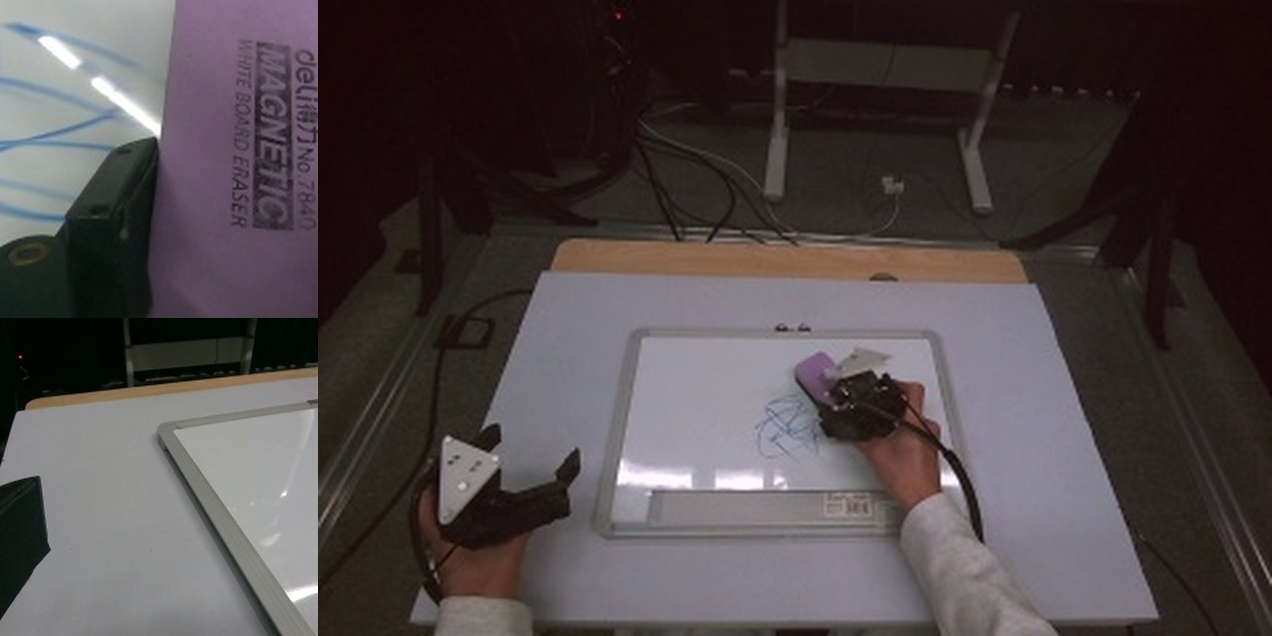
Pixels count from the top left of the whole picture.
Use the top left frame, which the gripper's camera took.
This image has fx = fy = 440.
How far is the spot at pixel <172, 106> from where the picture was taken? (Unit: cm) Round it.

About 9 centimeters.

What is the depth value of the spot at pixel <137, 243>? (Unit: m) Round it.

0.08 meters, roughly.

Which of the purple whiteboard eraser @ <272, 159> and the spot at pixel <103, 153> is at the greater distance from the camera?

It's the spot at pixel <103, 153>.

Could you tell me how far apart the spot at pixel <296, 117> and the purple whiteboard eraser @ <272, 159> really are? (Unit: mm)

Looks like 10 millimeters.

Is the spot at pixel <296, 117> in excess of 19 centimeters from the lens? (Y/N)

N

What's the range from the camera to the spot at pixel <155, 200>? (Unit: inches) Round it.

Close to 3 inches.

